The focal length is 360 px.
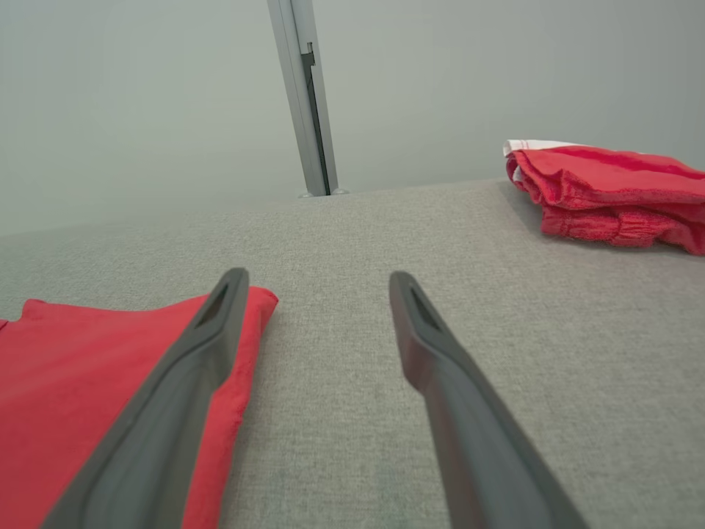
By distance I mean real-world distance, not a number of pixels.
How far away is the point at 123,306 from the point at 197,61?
521 mm

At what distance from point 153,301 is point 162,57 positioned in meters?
0.545

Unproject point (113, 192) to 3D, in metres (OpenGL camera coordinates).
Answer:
(-0.538, 0.162, -0.752)

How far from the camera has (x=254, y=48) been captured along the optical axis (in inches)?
23.06

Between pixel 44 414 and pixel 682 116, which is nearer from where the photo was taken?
pixel 44 414

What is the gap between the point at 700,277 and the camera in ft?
0.790

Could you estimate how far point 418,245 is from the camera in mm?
299

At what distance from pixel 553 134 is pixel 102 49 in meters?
0.818

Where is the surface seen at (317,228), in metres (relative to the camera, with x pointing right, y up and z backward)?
(-0.035, 0.036, -0.346)

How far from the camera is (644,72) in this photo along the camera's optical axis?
587 mm

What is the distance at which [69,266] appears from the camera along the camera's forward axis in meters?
0.344

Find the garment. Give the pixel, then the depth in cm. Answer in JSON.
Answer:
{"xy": [39, 397], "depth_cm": 16.1}

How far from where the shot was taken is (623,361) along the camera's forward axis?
0.195 meters

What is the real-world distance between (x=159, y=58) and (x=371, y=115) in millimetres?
392

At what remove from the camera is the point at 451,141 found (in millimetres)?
667

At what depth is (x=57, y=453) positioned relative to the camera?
145 millimetres

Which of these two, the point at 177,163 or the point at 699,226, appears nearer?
the point at 699,226

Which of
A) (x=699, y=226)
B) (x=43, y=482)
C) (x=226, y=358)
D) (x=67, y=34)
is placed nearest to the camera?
(x=226, y=358)
